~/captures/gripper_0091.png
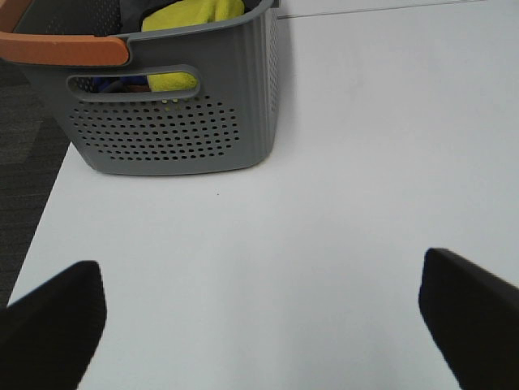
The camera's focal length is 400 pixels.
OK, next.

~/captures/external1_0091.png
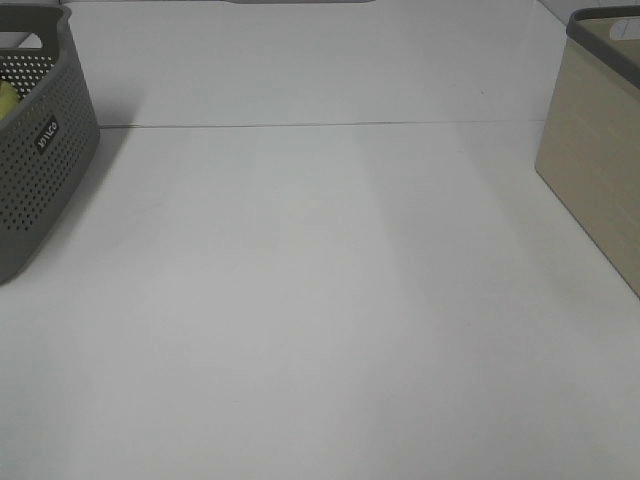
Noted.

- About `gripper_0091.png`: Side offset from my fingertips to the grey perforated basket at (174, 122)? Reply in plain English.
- I need to move sideways to line up with the grey perforated basket at (174, 122), and the move is 7.8 cm to the left.
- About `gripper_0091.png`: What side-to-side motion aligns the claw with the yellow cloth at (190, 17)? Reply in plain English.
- For the fingers to line up with the yellow cloth at (190, 17), the hand should shift 7.3 cm to the left.
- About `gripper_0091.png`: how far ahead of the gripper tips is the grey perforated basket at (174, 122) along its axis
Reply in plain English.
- The approach-axis offset between the TCP and the grey perforated basket at (174, 122) is 28.8 cm.
